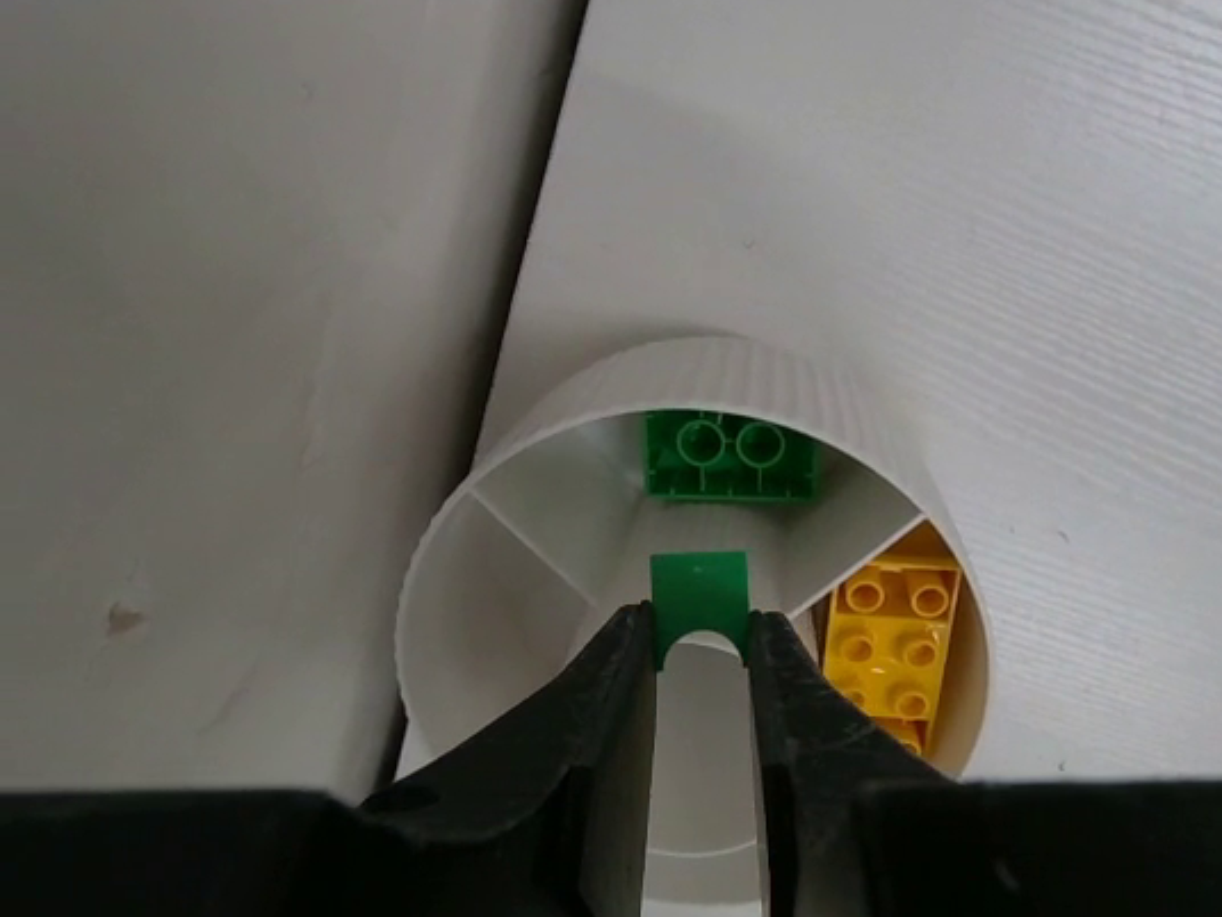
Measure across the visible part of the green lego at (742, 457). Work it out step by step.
Actual size ≈ 4.7 cm
Opposite edges: (646, 455), (817, 459)
Size in the image = √((817 - 646)² + (459 - 455)²) = 171 px
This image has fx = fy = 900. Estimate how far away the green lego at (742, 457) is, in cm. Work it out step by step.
Distance = focal length × actual size / size in the image = 900 × 4.7 / 171 = 24.7 cm
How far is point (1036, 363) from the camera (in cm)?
27.7
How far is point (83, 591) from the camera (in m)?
0.131
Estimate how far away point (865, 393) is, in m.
0.283
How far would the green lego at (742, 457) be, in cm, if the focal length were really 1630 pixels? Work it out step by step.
Distance = focal length × actual size / size in the image = 1630 × 4.7 / 171 = 44.8 cm
